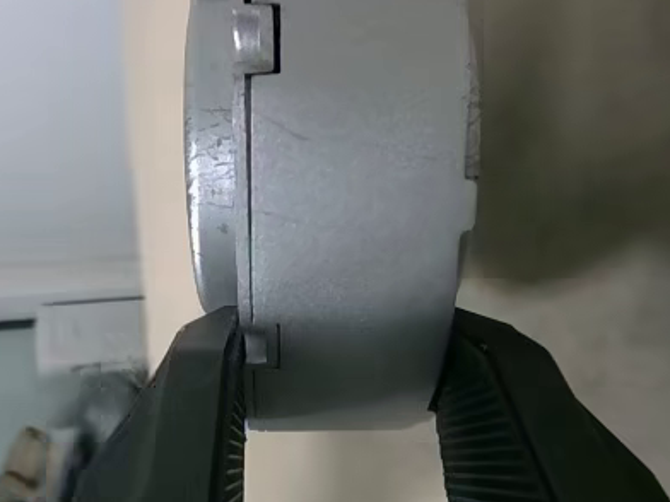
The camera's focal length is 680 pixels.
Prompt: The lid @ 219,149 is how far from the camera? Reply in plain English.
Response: Looking through the camera, the lid @ 219,149 is about 8.8cm away.

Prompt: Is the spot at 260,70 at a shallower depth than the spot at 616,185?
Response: yep

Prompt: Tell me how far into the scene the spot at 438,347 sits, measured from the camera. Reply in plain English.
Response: The distance between the camera and the spot at 438,347 comes out to 8.2cm.

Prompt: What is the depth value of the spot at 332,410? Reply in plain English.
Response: The z-distance from the camera to the spot at 332,410 is 8.7cm.

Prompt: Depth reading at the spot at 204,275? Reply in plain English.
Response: The distance from the camera to the spot at 204,275 is 9.4cm.

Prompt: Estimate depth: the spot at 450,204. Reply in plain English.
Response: From the viewpoint of this photo, the spot at 450,204 is 7.7cm away.

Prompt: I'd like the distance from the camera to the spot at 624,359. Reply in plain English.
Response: In camera coordinates, the spot at 624,359 has a depth of 11.2cm.

